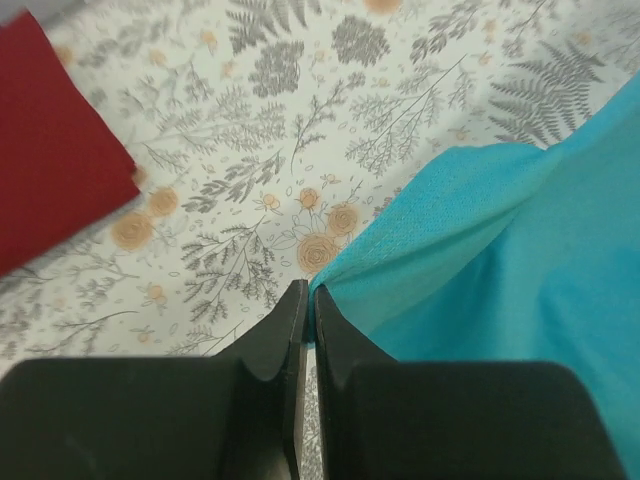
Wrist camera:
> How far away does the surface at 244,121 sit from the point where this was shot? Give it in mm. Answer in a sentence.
The surface at 244,121 lies at roughly 397mm from the camera.
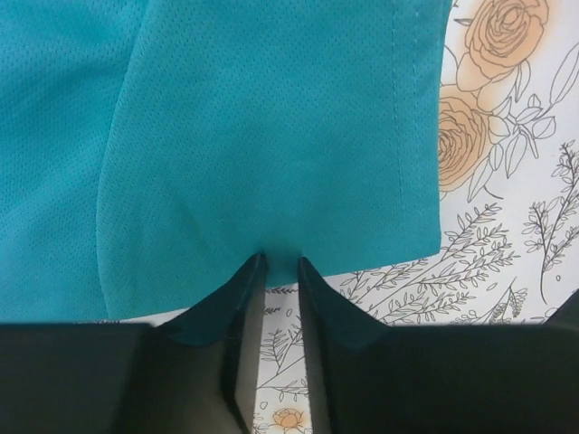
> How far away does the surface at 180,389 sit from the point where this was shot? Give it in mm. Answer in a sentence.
The surface at 180,389 lies at roughly 40mm from the camera.
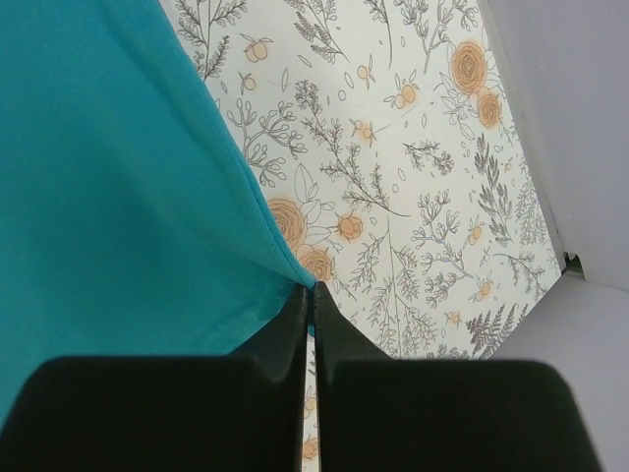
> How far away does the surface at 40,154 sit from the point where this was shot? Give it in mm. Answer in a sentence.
The surface at 40,154 lies at roughly 180mm from the camera.
